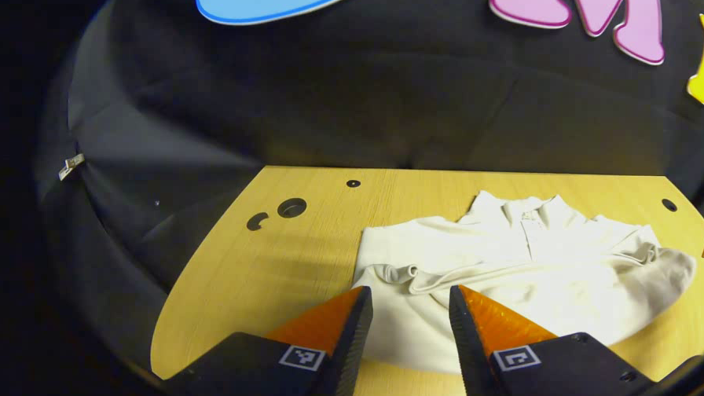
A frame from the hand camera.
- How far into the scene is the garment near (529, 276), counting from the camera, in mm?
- It's roughly 244 mm from the lens.
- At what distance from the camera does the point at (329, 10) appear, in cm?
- About 23.8 cm.
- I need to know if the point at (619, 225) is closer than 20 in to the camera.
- Yes.
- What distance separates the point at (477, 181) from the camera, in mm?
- The camera is 437 mm from the point at (477, 181).
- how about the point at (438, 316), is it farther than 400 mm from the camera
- No.
